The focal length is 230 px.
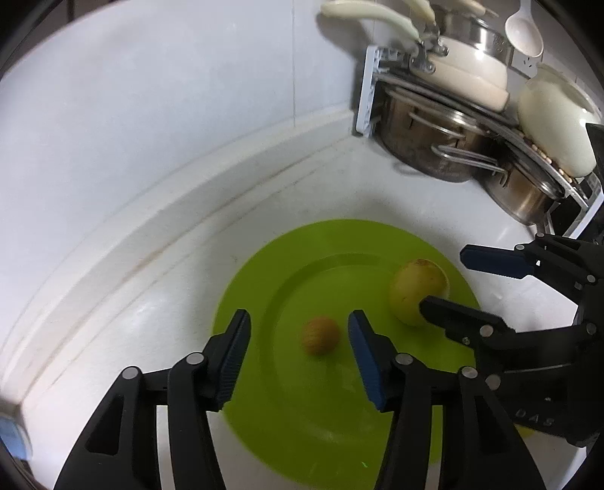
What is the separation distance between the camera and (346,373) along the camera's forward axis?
150 millimetres

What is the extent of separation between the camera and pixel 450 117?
21.0cm

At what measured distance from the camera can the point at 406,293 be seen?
0.15 m

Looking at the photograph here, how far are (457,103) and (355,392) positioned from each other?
13.52 inches

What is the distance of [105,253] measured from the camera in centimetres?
16.5

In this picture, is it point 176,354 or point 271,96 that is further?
point 271,96

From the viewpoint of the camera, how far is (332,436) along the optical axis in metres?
0.12

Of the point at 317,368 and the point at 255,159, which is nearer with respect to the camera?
the point at 317,368

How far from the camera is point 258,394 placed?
13.3cm

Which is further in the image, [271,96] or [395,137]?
[395,137]

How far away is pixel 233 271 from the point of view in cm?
20.7

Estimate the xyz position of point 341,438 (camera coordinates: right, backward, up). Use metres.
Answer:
(0.028, -0.118, -0.124)

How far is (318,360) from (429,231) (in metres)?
0.19

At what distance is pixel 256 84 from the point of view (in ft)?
0.65

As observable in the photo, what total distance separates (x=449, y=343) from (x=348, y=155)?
287 millimetres

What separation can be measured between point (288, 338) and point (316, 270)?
2.48 inches

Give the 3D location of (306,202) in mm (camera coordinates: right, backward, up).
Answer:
(8, -259, 59)

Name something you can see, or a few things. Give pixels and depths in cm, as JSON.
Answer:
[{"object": "larger yellow fruit", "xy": [417, 292], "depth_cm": 14.3}, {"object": "small orange-brown fruit", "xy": [320, 334], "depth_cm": 14.6}, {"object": "green plate", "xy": [287, 415], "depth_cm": 12.8}, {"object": "dish rack", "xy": [367, 94], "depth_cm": 28.4}]
